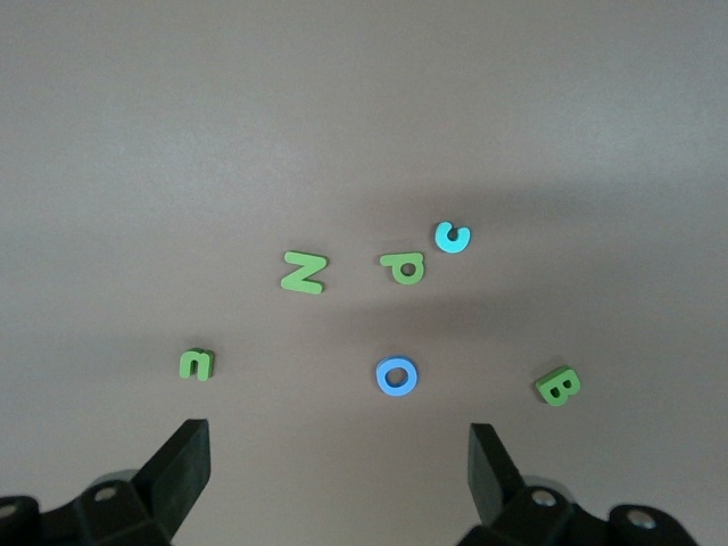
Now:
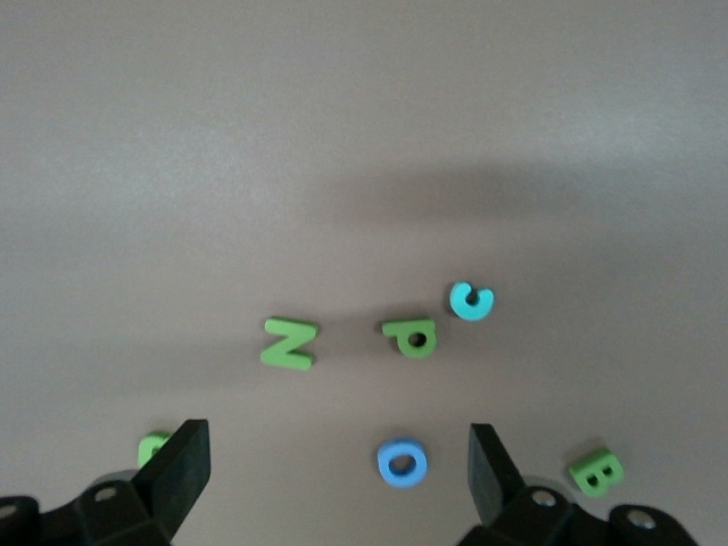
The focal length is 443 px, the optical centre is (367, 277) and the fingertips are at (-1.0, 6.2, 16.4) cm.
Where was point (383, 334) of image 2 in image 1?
[381, 264]
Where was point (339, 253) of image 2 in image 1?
[345, 197]
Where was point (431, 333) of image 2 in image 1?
[420, 264]
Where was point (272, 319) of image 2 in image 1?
[290, 251]
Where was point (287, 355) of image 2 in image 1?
[302, 282]
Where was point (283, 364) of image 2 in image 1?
[299, 289]
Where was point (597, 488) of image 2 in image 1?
[558, 398]
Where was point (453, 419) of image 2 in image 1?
[438, 337]
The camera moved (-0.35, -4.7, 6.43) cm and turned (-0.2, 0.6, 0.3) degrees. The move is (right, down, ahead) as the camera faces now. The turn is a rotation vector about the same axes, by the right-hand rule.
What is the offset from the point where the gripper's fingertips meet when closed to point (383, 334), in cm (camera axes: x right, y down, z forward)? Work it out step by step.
Same point in image 1: (381, 264)
Lens distortion: small
Corrected for the turn = (381, 264) rotated by (0.2, -0.6, -0.3) degrees = (376, 262)
Disparity in y = 262 − 334 = -72 px
Pixels from centre = 262 − 277 = -15 px
Depth = (focal length × move down − pixels from centre × move ahead) / disparity = (443 × (-4.7) − (-15) × 6.43) / (-72) = (-2082.1 − (-96.45)) / (-72) = -1985.65 / (-72) = 27.6 cm
Right of the camera = (x − centre x) × depth / focal length = (383 − 367) × 27.6 / 443 = 1.0 cm
Down from the camera = (y − centre y) × depth / focal length = (334 − 277) × 27.6 / 443 = 3.6 cm
Offset = (right, down, depth) − fingertips = (1.0, 3.6, 27.6) − (-1.0, 6.2, 16.4) = (2.0, -2.6, 11.2) cm
Between the fingers? no
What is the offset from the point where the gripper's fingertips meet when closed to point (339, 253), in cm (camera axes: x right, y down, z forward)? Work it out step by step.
Same point in image 1: (345, 197)
Lens distortion: small
Corrected for the turn = (345, 197) rotated by (0.2, -0.6, -0.3) degrees = (340, 195)
Disparity in y = 195 − 253 = -58 px
Pixels from centre = 195 − 277 = -82 px
Depth = (focal length × move down − pixels from centre × move ahead) / disparity = (443 × (-4.7) − (-82) × 6.43) / (-58) = (-2082.1 − (-527.26)) / (-58) = -1554.84 / (-58) = 26.8 cm
Right of the camera = (x − centre x) × depth / focal length = (339 − 367) × 26.8 / 443 = -1.7 cm
Down from the camera = (y − centre y) × depth / focal length = (253 − 277) × 26.8 / 443 = -1.5 cm
Offset = (right, down, depth) − fingertips = (-1.7, -1.5, 26.8) − (-1.0, 6.2, 16.4) = (-0.7, -7.7, 10.4) cm
Between the fingers? no
